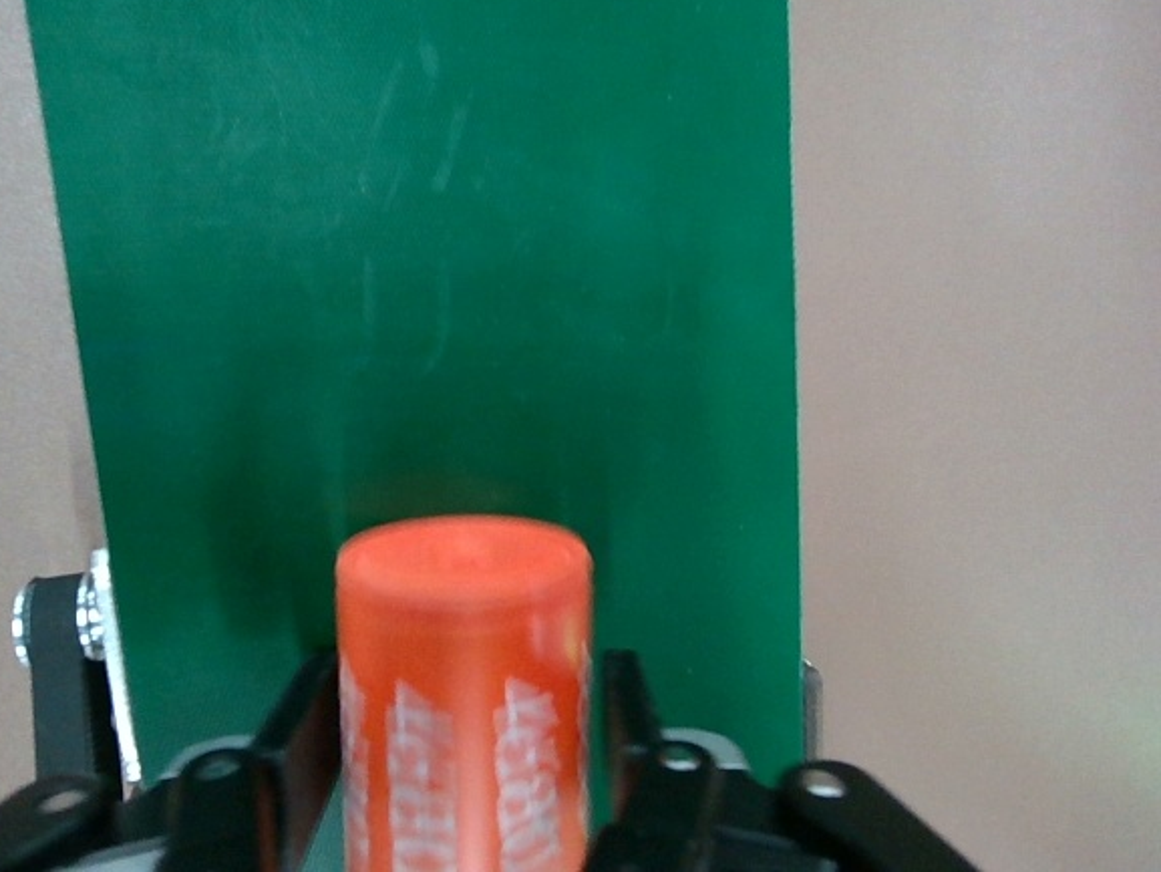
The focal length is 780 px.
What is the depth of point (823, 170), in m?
0.260
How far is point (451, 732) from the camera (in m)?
0.122
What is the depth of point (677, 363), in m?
0.171
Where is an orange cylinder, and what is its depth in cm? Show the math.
Location: (461, 609)
Opposite edges: (343, 693), (586, 693)
Apparent span = 586 - 343 = 243 px
Real span ≈ 4.1 cm
Depth = focal length × real span / apparent span = 780 × 4.1 / 243 = 13.2 cm
